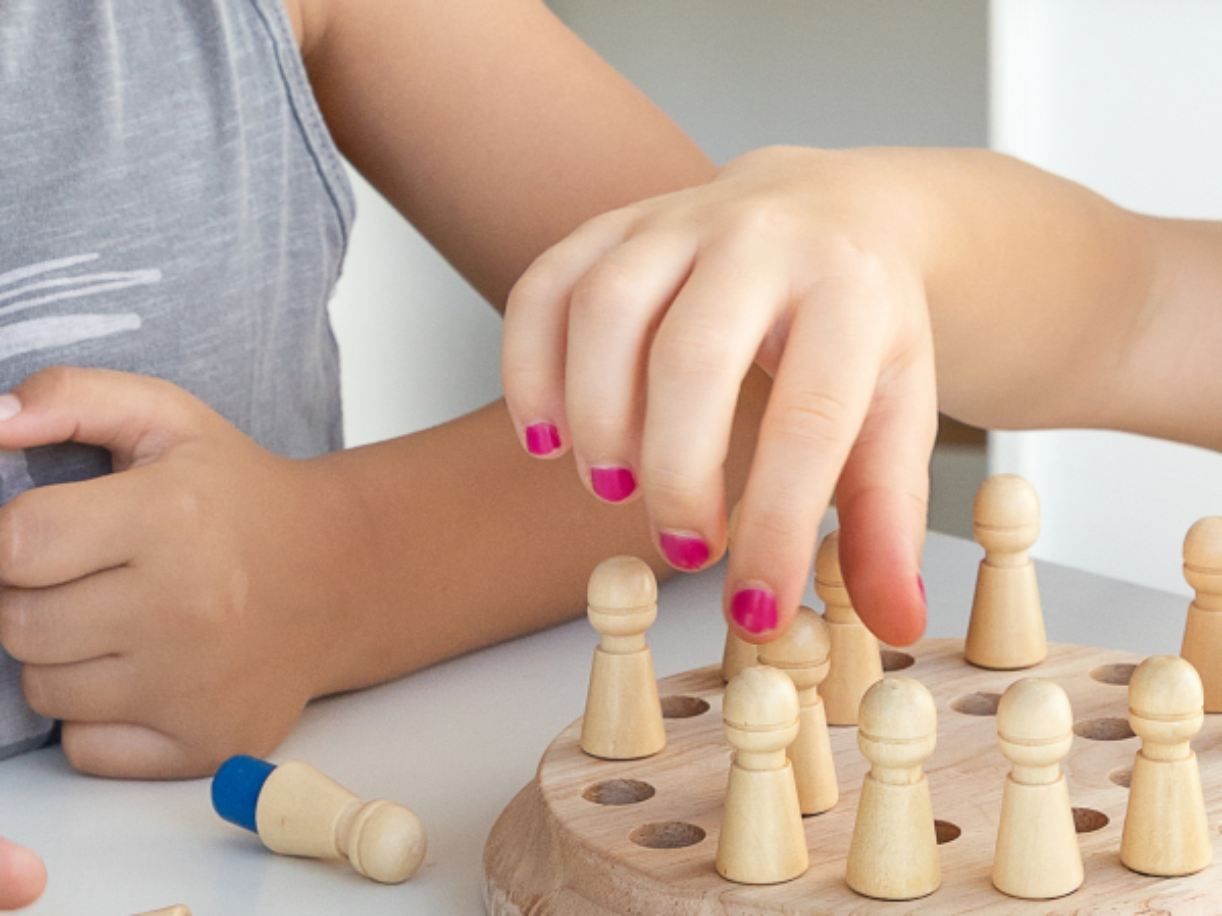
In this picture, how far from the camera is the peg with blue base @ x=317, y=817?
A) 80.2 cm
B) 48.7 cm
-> A
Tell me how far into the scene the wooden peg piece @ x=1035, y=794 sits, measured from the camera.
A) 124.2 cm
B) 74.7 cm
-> B
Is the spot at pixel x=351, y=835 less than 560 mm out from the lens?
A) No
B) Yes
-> A
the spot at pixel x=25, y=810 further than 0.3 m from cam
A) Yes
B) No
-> A
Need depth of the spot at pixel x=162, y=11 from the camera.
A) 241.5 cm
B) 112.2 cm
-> B
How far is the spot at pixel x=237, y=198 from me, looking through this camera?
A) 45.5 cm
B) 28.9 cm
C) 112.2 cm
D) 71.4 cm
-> C
